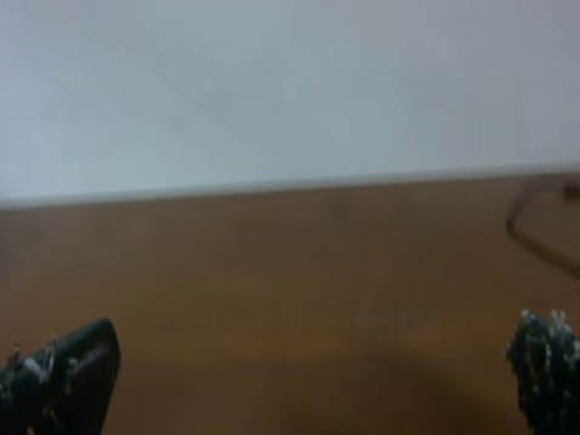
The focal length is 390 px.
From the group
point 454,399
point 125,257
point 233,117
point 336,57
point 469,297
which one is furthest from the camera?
point 233,117

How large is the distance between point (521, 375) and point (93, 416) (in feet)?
0.32

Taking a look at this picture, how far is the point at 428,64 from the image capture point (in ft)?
1.77

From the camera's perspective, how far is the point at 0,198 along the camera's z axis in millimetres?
683

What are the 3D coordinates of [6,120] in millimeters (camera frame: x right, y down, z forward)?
(-436, -150, 618)

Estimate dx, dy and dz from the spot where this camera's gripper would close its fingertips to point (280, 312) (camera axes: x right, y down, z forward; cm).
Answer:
(-1.2, 5.8, 28.9)

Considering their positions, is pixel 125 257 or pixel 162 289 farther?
pixel 125 257

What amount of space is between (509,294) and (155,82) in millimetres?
530

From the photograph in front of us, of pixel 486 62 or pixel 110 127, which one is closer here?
pixel 486 62

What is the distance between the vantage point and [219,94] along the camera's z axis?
0.58 metres

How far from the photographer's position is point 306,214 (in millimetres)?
558

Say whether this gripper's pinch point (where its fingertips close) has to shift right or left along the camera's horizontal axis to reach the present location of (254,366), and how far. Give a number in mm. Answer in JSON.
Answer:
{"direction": "left", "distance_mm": 33}

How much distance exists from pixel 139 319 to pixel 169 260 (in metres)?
0.10

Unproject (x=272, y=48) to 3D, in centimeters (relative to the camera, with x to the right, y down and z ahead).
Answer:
(-2.4, -23.4, 54.4)

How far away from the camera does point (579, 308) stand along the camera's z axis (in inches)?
13.39

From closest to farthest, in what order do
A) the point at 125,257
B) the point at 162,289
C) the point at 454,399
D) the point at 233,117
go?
1. the point at 454,399
2. the point at 162,289
3. the point at 125,257
4. the point at 233,117

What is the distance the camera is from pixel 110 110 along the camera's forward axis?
1.966 ft

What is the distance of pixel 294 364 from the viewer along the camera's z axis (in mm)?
326

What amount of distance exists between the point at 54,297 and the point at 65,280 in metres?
0.03

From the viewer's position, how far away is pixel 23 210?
0.67 m

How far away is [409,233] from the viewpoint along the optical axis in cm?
48.3

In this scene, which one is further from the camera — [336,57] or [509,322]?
[336,57]

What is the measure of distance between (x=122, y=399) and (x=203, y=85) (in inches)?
16.67

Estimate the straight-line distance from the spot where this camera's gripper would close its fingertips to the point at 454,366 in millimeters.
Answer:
257

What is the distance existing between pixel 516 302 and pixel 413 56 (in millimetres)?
356

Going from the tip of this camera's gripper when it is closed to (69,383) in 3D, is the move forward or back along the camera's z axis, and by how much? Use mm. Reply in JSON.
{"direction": "back", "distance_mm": 18}

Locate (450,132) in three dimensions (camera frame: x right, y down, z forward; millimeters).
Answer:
(243, -129, 581)
